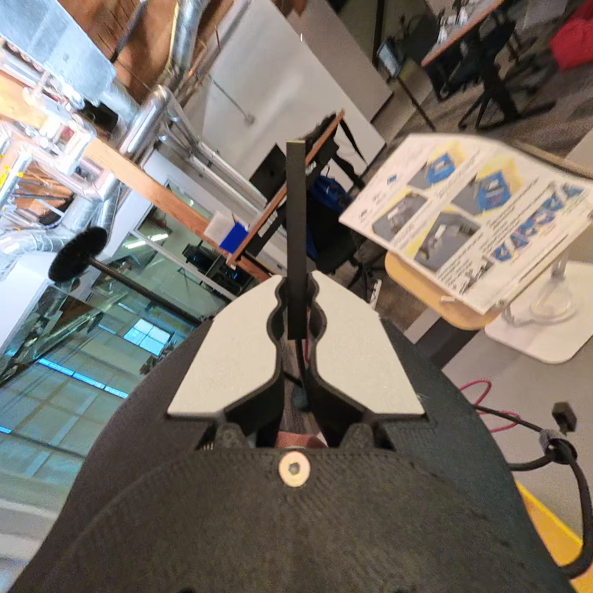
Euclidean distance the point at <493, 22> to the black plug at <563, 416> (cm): 470.1
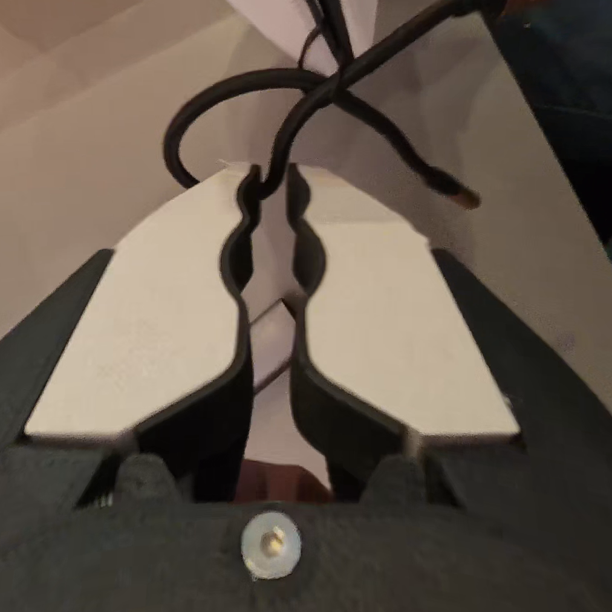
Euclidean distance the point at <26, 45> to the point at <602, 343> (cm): 36.1
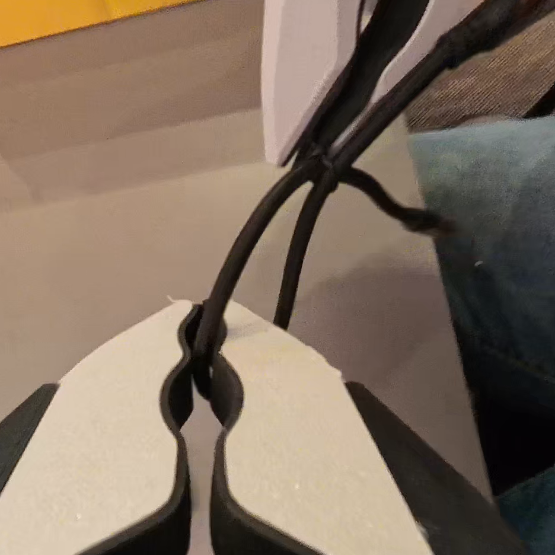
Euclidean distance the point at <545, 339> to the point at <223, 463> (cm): 32.2
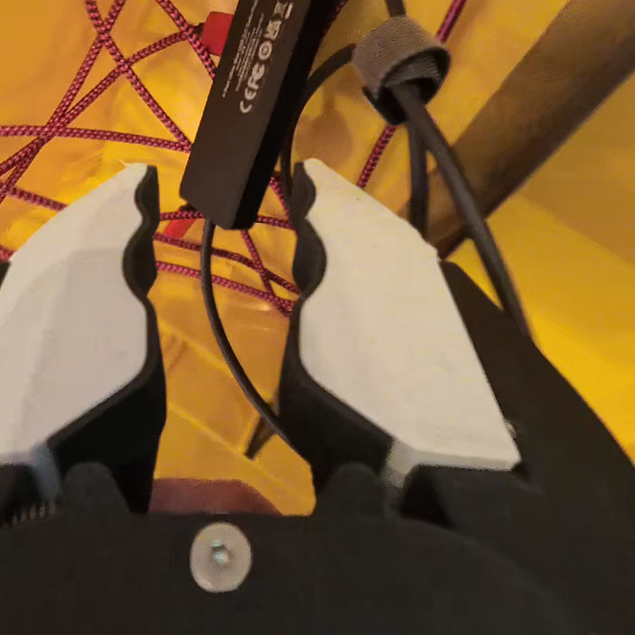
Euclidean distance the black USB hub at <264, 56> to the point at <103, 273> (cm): 8.9
